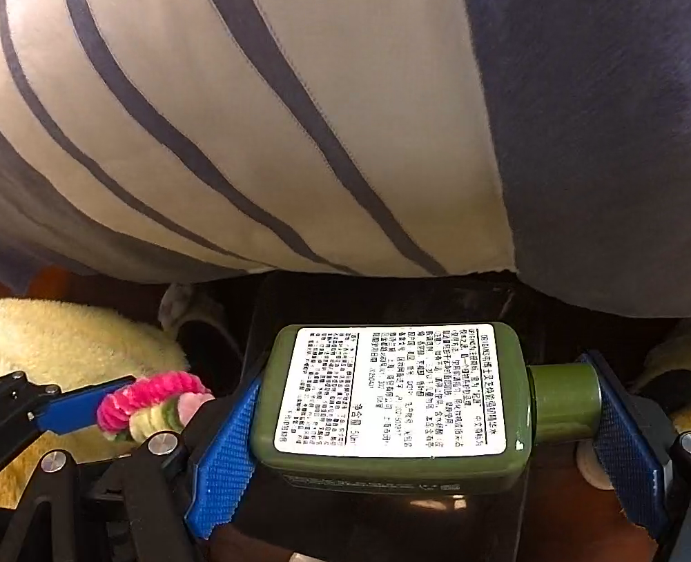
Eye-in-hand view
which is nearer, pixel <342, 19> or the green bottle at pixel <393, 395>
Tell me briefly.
Closer: pixel <342, 19>
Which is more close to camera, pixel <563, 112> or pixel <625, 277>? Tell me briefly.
I'd say pixel <563, 112>.
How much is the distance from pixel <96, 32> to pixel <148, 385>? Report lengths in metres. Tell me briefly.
Estimated: 0.126 meters.
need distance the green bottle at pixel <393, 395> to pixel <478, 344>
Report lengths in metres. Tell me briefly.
0.023 meters
